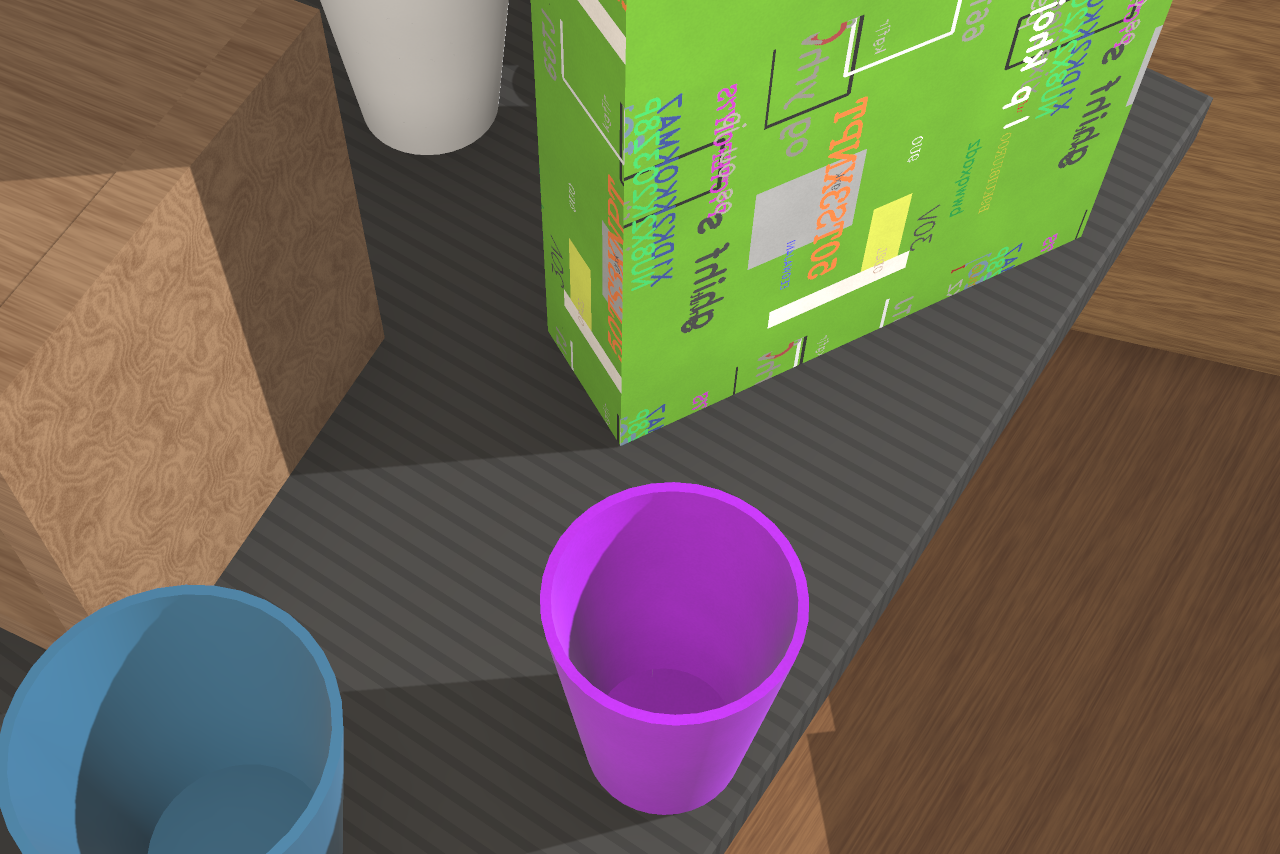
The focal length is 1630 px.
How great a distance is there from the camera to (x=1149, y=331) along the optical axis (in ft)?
5.312

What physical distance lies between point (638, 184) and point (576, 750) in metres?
0.186

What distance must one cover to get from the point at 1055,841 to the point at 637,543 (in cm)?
100.2

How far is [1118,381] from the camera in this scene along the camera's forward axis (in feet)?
5.311

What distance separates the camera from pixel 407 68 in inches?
24.22

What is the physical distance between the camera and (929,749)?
141.0cm

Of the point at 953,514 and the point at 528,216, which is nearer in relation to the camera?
the point at 528,216

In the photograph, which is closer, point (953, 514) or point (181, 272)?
point (181, 272)

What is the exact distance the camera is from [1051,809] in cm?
138.3

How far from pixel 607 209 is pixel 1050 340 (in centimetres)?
21.3

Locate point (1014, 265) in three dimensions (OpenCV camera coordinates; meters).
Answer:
(0.146, -0.063, 0.638)

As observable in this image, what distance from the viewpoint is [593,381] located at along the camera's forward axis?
59.0cm

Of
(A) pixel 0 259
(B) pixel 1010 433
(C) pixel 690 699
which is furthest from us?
(B) pixel 1010 433

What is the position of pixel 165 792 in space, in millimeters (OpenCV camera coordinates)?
(-148, 114, 510)

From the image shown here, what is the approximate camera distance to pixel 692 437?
59.6 centimetres

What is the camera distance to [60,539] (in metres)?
0.456

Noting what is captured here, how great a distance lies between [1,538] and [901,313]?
333 mm
